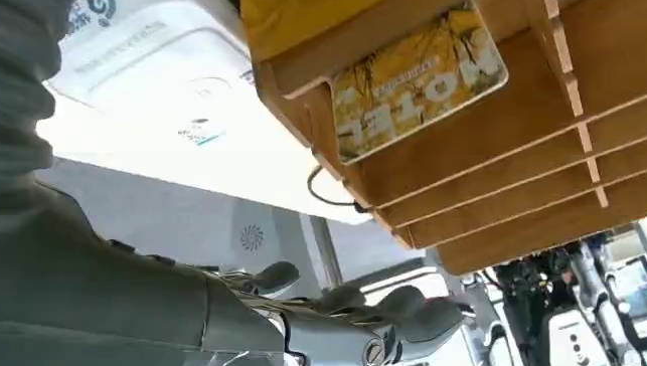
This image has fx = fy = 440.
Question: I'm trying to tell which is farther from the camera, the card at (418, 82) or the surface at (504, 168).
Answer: The surface at (504, 168).

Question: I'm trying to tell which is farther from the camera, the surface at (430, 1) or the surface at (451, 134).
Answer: The surface at (451, 134).

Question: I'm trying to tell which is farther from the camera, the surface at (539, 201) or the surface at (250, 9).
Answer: The surface at (539, 201).

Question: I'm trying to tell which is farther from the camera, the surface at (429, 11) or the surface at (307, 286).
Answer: The surface at (307, 286).

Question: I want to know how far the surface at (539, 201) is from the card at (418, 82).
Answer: Approximately 0.125 m.

